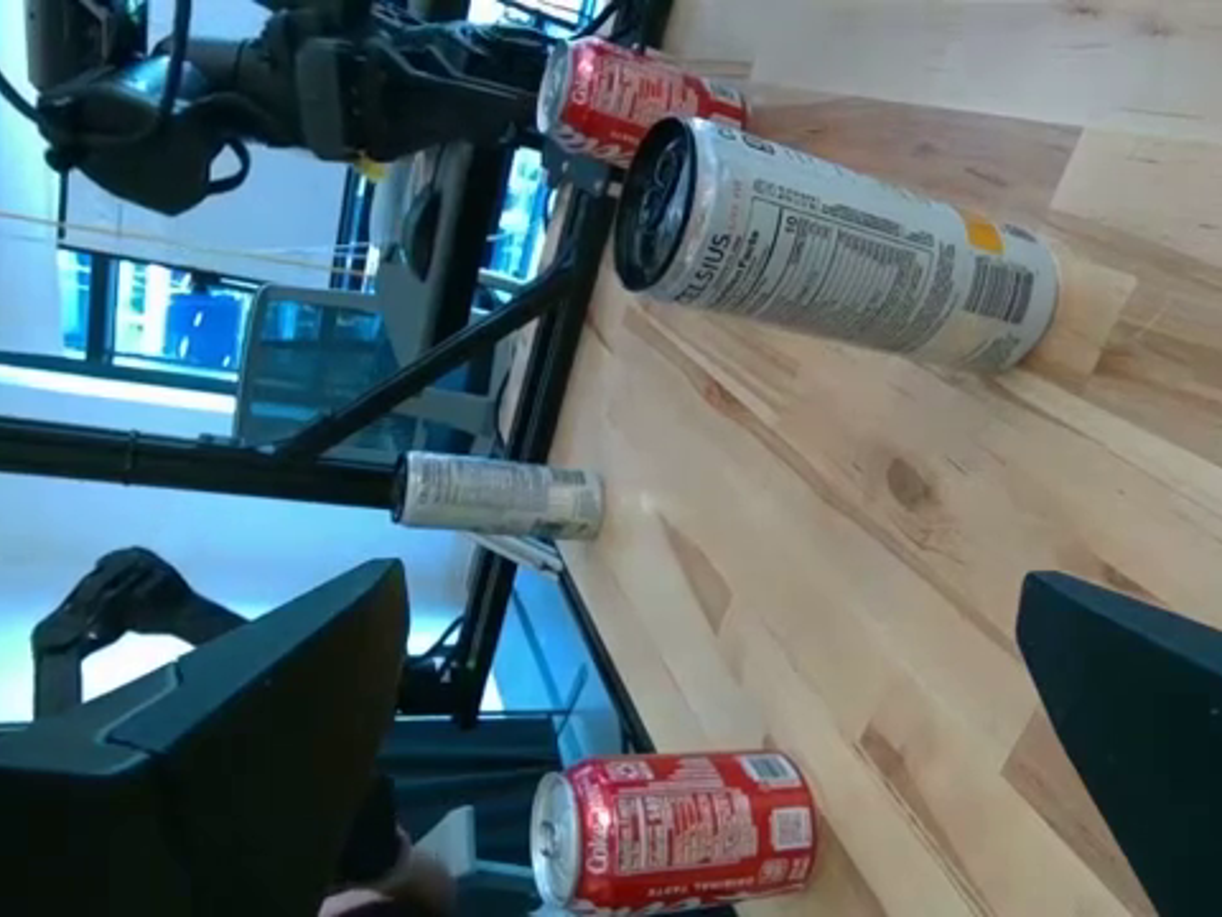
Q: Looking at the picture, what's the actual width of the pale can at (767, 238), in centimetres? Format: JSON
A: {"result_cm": 5}
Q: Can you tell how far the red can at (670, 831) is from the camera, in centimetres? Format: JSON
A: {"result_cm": 35}
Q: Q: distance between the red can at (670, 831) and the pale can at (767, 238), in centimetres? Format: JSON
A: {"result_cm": 25}
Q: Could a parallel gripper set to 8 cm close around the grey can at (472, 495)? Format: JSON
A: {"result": true}
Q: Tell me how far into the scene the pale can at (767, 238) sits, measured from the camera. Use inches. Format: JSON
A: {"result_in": 10}
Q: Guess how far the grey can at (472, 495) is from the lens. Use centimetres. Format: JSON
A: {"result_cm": 63}
